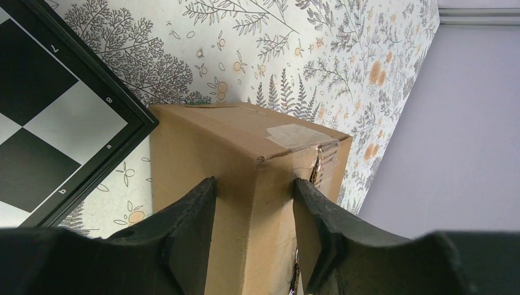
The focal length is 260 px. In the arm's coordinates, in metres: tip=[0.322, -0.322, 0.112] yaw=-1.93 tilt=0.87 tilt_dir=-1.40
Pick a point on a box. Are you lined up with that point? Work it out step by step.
Box: at (239, 142)
Where the gripper would land if lowered vertically: (257, 183)
Offset right in the image ≈ -0.008 m
Offset up in the image ≈ 0.027 m
Image right, in the arm's axes = (cos(yaw), sin(yaw)) = (cos(-1.93), sin(-1.93)) = (-0.352, -0.936)
Image up, in the arm's axes = (-sin(yaw), cos(yaw)) = (0.936, -0.352)
Move = offset right × image right + offset up × image up = -0.008 × (-0.352, -0.936) + 0.027 × (0.936, -0.352) = (0.028, -0.002) m
New position = tip + move = (0.322, -0.322) + (0.028, -0.002) = (0.350, -0.324) m
Length of the move = √(0.028² + (-0.002)²) = 0.028 m
Lined up (within 0.02 m)? 0.028 ≥ 0.02, so no
